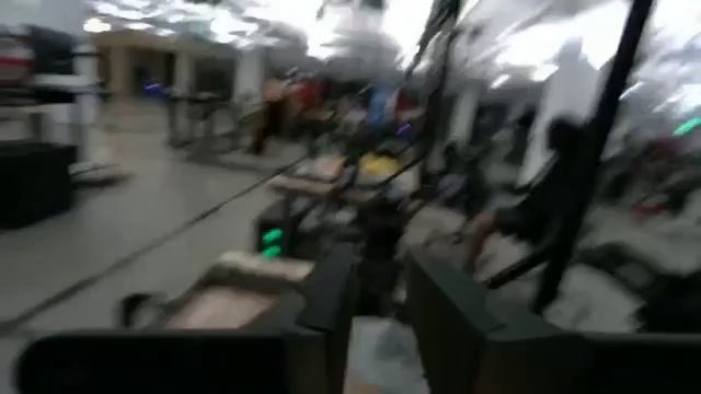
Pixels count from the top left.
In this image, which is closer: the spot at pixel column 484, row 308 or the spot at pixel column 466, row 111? The spot at pixel column 484, row 308 is the nearer one.
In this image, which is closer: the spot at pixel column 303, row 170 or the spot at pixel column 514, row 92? The spot at pixel column 303, row 170 is the nearer one.
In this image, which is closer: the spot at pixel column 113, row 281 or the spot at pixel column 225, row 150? The spot at pixel column 113, row 281 is the nearer one.
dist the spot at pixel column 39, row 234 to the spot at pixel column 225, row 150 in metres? Approximately 2.84 metres.
